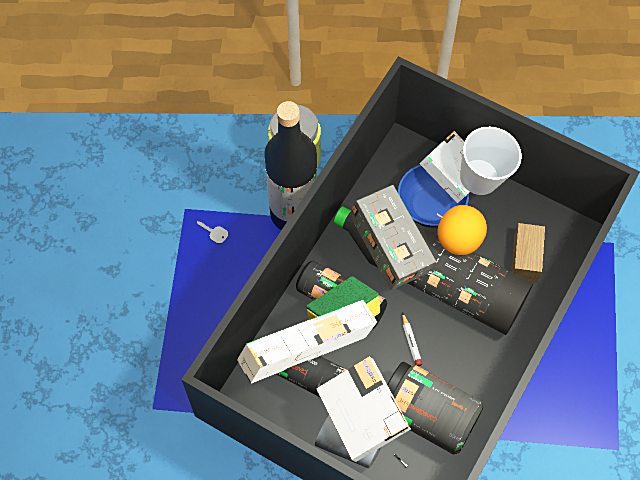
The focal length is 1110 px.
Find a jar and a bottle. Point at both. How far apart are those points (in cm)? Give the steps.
Jar: pixel (434, 407), depth: about 154.2 cm
Bottle: pixel (288, 165), depth: about 157.5 cm
Offset in the image plane: about 39.5 cm
Depth offset = 157.5 - 154.2 = 3.3 cm
Distance = sqrt(offset in the image plane^2 + depth offset^2) = sqrt(39.5^2 + 3.3^2) = 39.6 cm
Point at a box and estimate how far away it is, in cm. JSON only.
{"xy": [447, 166], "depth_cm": 171.0}
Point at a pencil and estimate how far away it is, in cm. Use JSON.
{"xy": [411, 341], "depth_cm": 166.3}
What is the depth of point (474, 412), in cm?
153.9
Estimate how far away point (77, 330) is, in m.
1.687
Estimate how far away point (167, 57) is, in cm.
293.8
